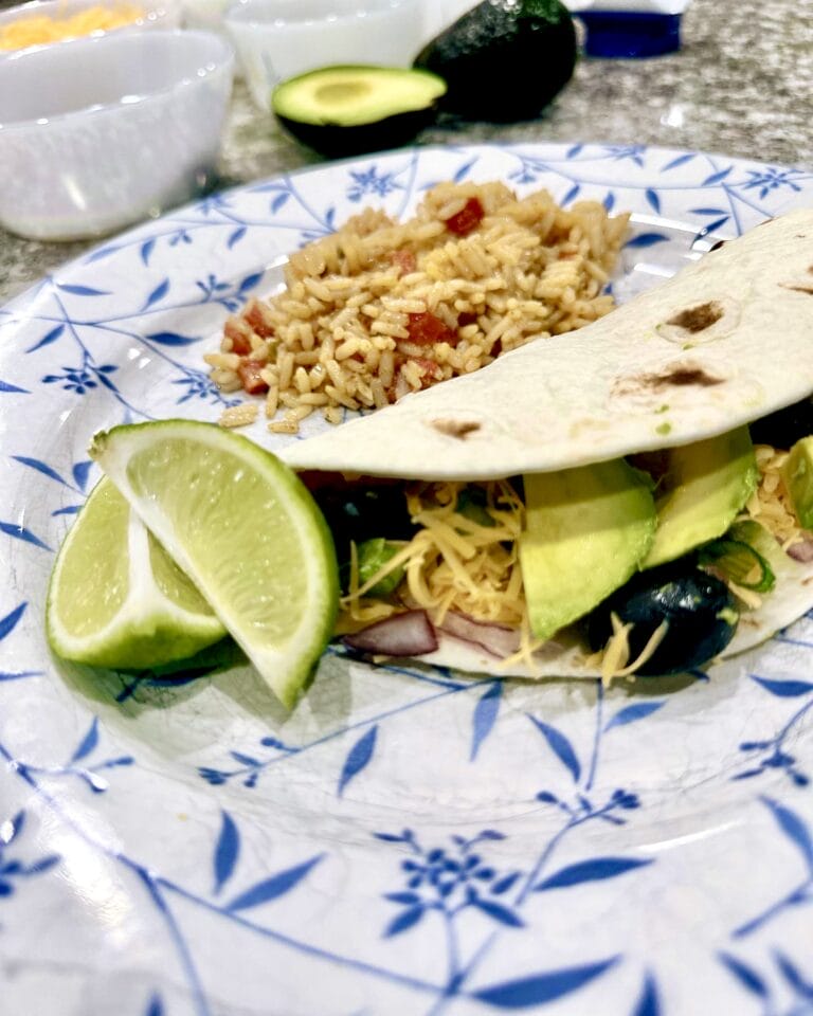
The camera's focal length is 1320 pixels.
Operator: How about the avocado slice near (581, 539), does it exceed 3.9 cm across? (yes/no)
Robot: No
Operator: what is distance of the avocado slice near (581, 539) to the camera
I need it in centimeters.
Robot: The camera is 27.1 cm from the avocado slice near (581, 539).
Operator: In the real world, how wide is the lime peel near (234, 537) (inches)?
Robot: Looks like 1.1 in.
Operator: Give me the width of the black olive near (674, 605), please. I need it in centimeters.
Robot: Around 2.2 cm across.
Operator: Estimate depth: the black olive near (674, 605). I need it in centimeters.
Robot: 26.5 cm from the camera.
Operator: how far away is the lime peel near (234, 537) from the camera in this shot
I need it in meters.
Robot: The camera is 0.265 m from the lime peel near (234, 537).
